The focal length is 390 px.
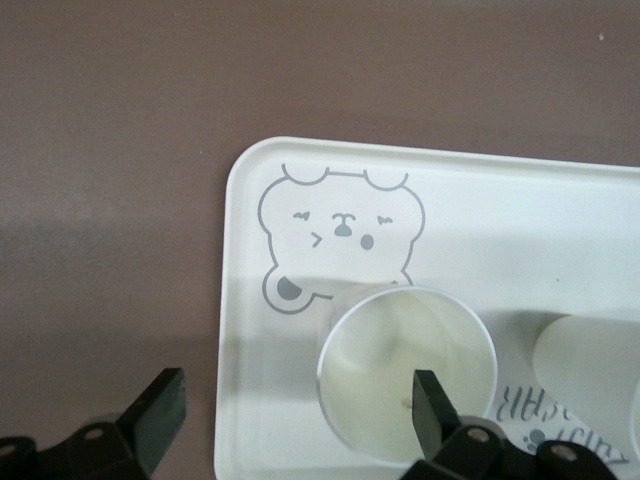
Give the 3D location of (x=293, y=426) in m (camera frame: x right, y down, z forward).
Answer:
(-0.018, 0.111, 0.236)

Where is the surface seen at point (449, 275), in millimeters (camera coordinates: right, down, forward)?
(80, 20, 245)

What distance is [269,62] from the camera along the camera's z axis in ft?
0.763

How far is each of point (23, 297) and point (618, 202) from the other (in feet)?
1.234

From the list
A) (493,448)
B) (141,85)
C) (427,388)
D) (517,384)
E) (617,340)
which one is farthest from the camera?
(517,384)

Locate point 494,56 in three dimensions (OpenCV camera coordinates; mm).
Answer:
(111, -122, 249)

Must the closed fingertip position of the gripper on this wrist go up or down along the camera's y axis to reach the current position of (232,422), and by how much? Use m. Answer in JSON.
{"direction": "down", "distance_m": 0.044}

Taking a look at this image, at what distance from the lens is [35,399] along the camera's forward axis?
0.723ft

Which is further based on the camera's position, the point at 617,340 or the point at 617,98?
the point at 617,98

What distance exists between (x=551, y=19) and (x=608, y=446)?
0.953 feet

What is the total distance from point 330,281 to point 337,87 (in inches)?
4.69

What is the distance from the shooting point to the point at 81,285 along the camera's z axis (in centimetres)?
22.2

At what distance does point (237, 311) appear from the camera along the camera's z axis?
0.229 meters

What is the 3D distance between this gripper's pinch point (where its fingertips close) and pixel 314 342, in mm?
72

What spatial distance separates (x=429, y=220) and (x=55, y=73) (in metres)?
0.235

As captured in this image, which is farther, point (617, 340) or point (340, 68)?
point (340, 68)

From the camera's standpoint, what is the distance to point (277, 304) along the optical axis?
0.763ft

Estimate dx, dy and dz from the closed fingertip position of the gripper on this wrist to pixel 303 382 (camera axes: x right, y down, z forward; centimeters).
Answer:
(-0.2, 2.2, 7.2)

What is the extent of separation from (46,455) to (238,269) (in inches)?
5.28

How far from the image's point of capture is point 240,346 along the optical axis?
230 mm

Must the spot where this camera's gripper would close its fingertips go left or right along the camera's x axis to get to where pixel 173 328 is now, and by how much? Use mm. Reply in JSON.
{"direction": "left", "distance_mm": 78}

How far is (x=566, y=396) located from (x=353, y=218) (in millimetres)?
159

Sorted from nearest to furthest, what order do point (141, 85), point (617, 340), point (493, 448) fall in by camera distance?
point (493, 448) → point (617, 340) → point (141, 85)

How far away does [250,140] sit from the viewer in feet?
0.762

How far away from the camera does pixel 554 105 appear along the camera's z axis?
0.835 feet

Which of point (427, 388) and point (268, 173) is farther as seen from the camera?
point (268, 173)

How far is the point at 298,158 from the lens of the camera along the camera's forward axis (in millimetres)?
232
